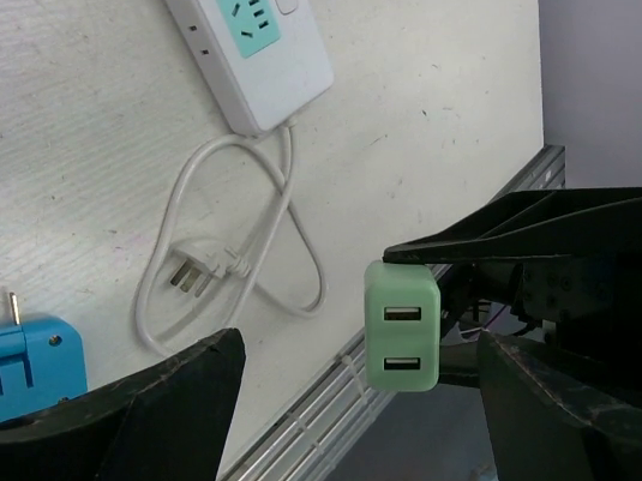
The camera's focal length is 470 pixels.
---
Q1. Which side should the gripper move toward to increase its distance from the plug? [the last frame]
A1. Right

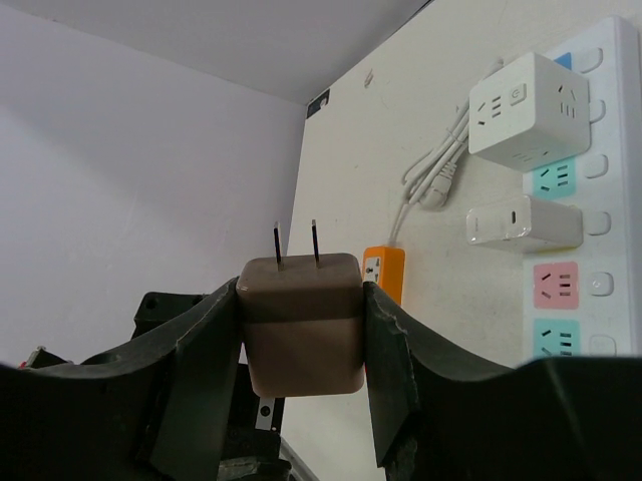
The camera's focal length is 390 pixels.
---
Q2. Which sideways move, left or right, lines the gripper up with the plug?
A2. Right

